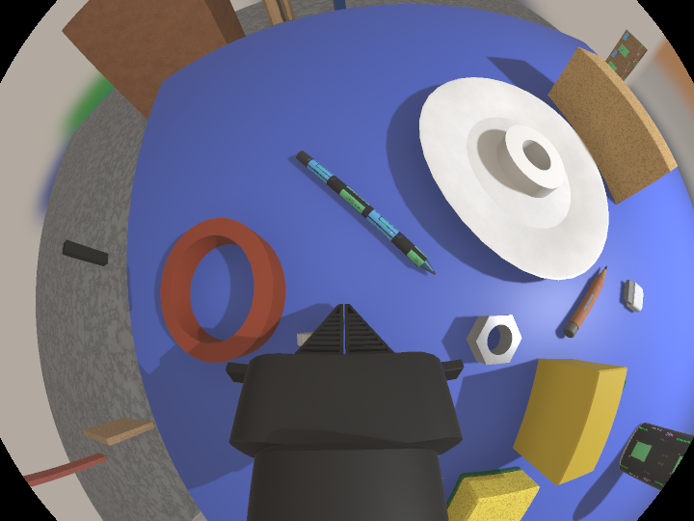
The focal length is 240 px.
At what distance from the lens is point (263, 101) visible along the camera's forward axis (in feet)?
0.694

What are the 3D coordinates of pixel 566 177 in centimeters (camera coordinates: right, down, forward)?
(21.9, -8.3, 16.1)

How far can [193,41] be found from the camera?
0.516 m

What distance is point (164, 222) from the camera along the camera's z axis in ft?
0.628

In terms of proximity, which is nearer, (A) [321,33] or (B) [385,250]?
(B) [385,250]

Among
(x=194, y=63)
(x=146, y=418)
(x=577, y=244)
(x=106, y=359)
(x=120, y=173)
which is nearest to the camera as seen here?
(x=577, y=244)

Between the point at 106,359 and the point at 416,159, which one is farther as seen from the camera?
the point at 106,359

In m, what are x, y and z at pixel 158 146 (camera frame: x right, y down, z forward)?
(-0.242, -0.146, 0.220)

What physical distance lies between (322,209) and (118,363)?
6.112 feet

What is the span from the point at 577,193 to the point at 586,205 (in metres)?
0.015

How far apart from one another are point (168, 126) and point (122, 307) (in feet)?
5.080

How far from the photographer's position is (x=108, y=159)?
1.437 metres

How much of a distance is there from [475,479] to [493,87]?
354 millimetres

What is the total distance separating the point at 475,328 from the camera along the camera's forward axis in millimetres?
143

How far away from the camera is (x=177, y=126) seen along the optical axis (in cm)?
22.3

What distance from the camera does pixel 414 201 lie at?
0.564 ft

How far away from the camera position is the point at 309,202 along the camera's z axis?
17.9cm
